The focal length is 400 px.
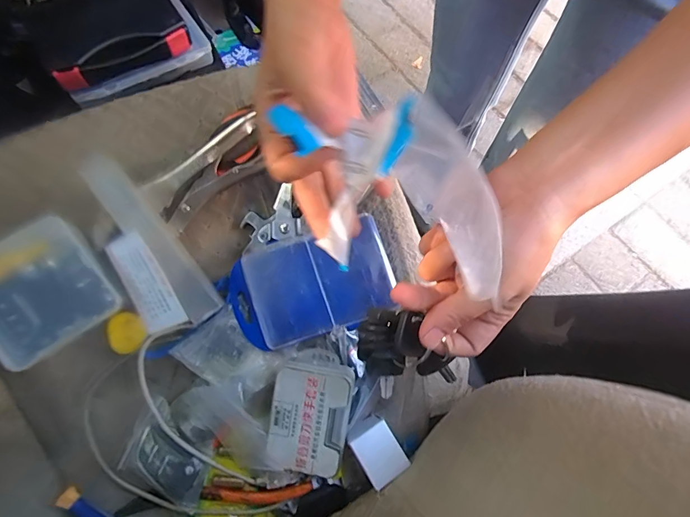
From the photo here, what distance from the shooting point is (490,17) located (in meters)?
0.48

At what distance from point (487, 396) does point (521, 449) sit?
0.234 feet

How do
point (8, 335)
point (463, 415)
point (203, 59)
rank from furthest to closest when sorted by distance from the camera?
1. point (203, 59)
2. point (8, 335)
3. point (463, 415)

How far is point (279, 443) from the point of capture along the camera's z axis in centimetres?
35.0

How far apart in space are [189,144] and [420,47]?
3.709ft

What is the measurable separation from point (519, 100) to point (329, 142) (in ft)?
1.37

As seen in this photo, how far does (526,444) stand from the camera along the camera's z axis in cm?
22.5

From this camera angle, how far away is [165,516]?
364 millimetres

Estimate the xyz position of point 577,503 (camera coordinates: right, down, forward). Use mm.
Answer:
(103, 109, 178)

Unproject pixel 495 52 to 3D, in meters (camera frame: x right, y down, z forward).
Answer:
(0.196, -0.267, 0.522)

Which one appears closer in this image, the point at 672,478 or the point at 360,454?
the point at 672,478

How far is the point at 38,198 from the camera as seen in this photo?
15.04 inches

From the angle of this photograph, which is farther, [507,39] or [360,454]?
[507,39]

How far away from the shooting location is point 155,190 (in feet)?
1.25

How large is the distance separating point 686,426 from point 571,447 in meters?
0.05

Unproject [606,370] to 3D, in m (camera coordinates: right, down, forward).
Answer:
(0.226, 0.097, 0.349)

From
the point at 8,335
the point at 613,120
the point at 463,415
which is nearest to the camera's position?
the point at 613,120

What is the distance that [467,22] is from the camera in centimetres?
49.0

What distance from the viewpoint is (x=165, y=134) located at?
42.0cm

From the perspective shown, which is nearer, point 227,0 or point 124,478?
point 124,478

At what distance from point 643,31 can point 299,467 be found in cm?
49.9

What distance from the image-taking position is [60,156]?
0.40 m

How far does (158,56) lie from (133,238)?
47.6cm
